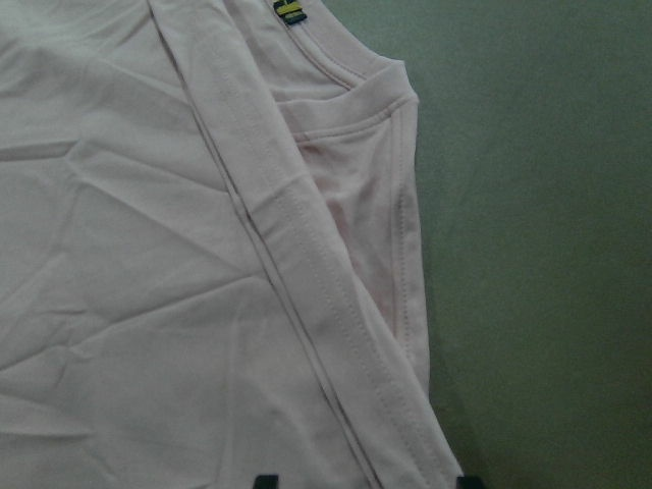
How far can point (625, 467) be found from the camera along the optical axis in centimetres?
15.7

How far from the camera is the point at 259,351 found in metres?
0.179

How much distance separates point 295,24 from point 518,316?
0.170 meters

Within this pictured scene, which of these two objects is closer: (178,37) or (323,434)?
(323,434)

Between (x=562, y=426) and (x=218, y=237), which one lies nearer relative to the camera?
(x=562, y=426)

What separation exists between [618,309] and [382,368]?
0.091 metres

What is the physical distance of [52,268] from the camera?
0.198 meters

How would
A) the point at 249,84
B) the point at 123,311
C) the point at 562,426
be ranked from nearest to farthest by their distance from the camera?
the point at 562,426, the point at 123,311, the point at 249,84

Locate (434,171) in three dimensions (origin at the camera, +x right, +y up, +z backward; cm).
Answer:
(4.5, 3.0, -20.0)

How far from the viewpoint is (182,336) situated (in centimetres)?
18.3

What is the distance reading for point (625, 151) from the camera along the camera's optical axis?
0.644 feet

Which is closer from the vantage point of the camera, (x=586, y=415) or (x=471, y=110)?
(x=586, y=415)

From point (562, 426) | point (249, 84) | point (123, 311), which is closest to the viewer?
point (562, 426)

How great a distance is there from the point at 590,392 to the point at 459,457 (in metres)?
0.052

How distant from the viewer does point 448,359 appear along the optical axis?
0.174m

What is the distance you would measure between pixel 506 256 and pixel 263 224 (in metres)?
0.098

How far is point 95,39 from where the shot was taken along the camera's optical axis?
238 millimetres

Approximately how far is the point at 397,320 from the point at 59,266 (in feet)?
0.466

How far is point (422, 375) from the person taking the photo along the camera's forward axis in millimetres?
172

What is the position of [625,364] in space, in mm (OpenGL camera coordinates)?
(107, -43, -168)

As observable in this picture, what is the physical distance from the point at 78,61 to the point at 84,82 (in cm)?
1.3

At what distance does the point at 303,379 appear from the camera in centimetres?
17.4

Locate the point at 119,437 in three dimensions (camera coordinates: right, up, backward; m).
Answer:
(-0.076, -0.071, -0.173)
